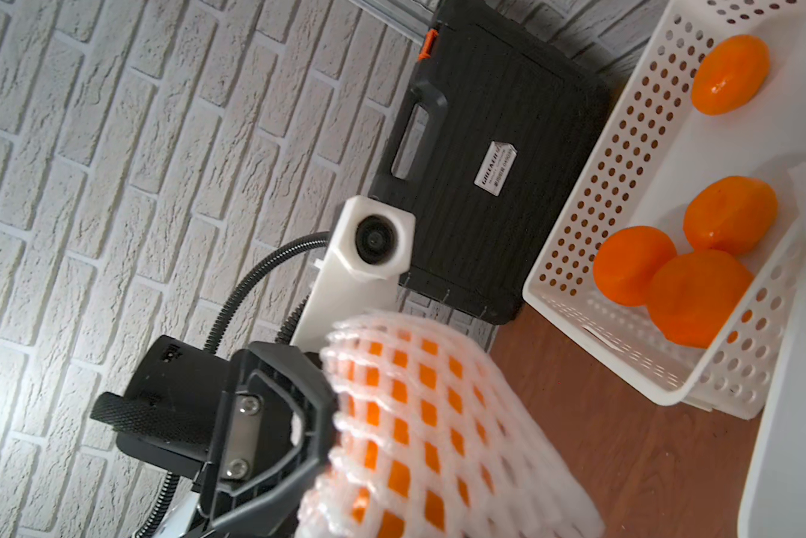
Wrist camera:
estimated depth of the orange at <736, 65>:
35.7 cm
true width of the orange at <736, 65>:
5.3 cm
